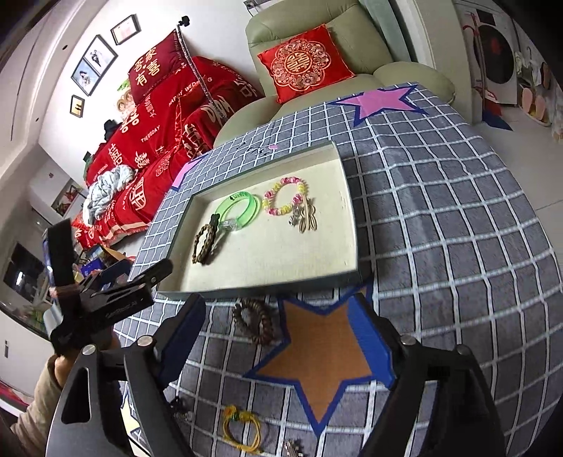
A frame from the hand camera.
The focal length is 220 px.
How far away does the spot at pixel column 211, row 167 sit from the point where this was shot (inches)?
20.6 in

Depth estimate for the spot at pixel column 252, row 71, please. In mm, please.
1329 mm

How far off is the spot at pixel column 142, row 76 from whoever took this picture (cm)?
114.3 cm

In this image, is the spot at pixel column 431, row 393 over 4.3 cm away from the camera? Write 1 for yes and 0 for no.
1

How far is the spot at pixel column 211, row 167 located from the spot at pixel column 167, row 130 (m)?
1.400 m

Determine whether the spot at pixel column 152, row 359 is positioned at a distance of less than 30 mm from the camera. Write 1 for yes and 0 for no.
0

